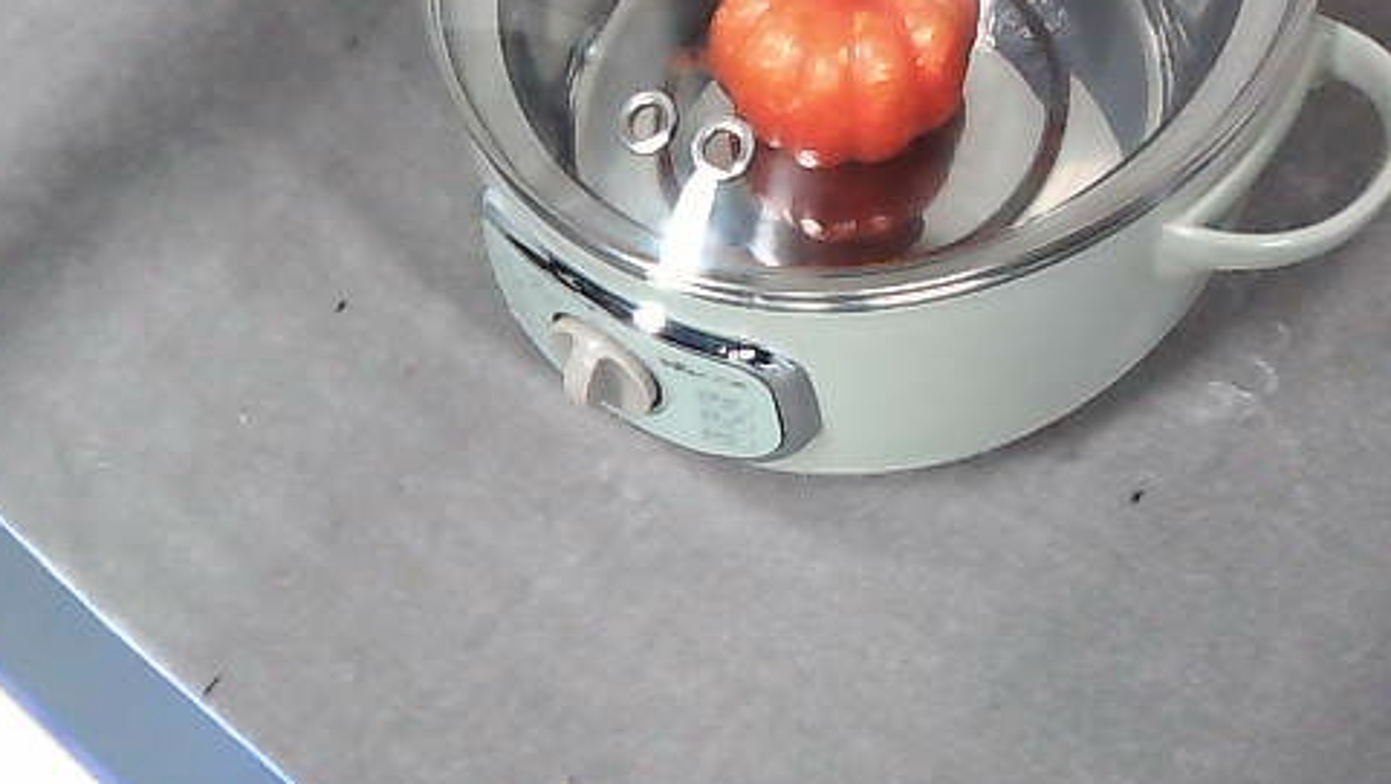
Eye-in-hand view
For the knob @ (602, 371) versus the pot @ (923, 308), closer to the camera is the pot.
The overall length of the knob @ (602, 371) works out to 36mm.
The picture puts the orange pumpkin @ (840, 33) at a depth of 386mm.
